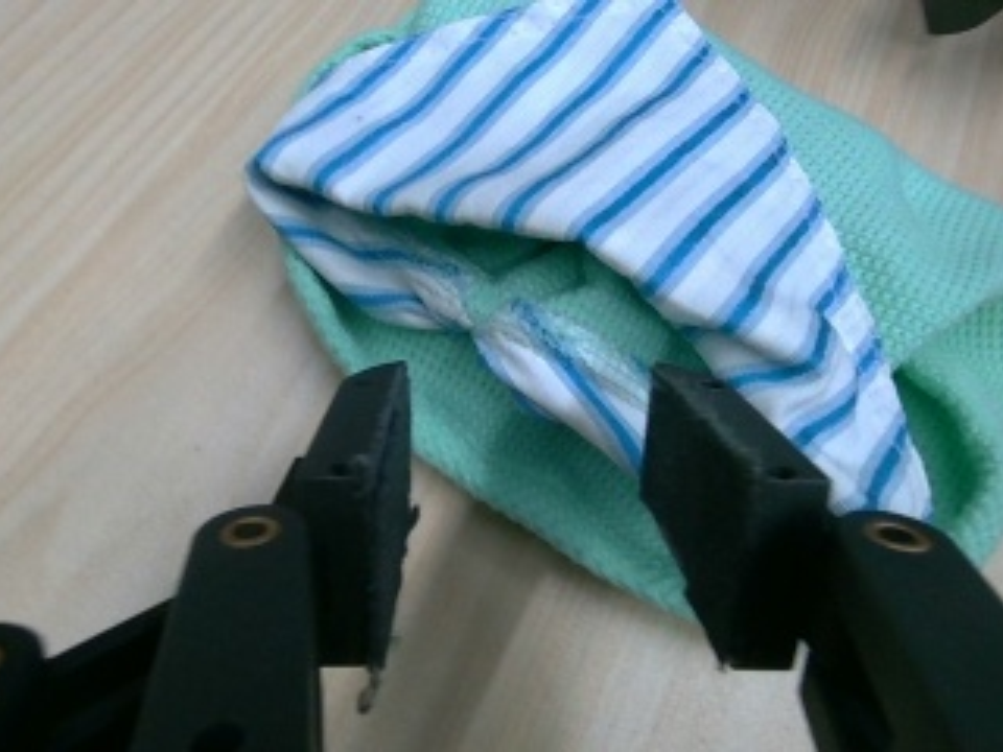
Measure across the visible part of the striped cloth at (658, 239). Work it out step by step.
Real size ≈ 12.0 cm
Endpoints: (355, 57), (889, 378)
Size in the image = √((889 - 355)² + (378 - 57)²) = 623 px
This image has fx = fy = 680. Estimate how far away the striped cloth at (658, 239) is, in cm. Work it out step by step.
Depth = focal length · real size / size in the image = 680 · 12.0 / 623 = 13.1 cm
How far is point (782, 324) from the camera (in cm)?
10.2
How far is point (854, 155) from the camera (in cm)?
15.5
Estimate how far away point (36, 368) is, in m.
0.14
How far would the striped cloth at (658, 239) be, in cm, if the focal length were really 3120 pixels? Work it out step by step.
Depth = focal length · real size / size in the image = 3120 · 12.0 / 623 = 60.1 cm
